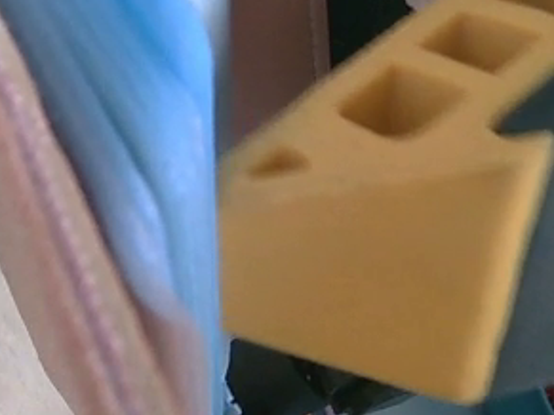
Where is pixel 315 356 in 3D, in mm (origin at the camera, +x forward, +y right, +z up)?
(87, 4, -17)

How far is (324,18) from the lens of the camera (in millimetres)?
162

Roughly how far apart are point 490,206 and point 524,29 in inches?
0.90

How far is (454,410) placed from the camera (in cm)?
71.6

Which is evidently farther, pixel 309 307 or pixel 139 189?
pixel 309 307

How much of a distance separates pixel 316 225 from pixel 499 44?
0.100ft

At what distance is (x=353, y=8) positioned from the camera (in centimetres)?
15.7

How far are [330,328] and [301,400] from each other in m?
0.36

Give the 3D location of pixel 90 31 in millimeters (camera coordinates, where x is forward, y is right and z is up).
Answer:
(59, -15, 14)

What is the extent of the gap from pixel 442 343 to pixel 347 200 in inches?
0.84

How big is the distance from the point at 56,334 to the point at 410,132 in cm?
4.9

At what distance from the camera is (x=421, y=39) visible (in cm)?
8.8

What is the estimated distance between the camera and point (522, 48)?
0.280ft

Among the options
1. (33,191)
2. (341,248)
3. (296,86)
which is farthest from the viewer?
(296,86)

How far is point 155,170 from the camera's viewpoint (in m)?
0.06

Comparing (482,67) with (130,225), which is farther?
(482,67)

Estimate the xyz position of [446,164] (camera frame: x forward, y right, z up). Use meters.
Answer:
(0.074, 0.016, 0.004)

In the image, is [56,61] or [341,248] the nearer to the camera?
[56,61]

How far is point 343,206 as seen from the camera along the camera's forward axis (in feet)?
0.25

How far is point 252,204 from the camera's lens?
0.08m

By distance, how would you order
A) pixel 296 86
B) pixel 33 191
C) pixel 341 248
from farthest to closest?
pixel 296 86 → pixel 341 248 → pixel 33 191

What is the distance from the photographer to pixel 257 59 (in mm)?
155
